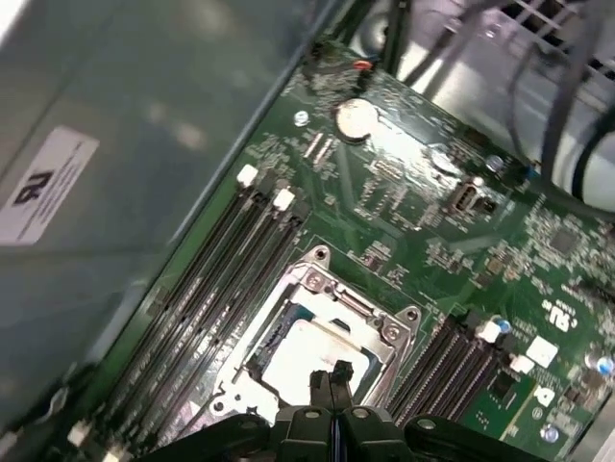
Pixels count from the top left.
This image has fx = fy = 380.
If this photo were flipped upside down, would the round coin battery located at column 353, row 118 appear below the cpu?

yes

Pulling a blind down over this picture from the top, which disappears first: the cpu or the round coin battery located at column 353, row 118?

the round coin battery

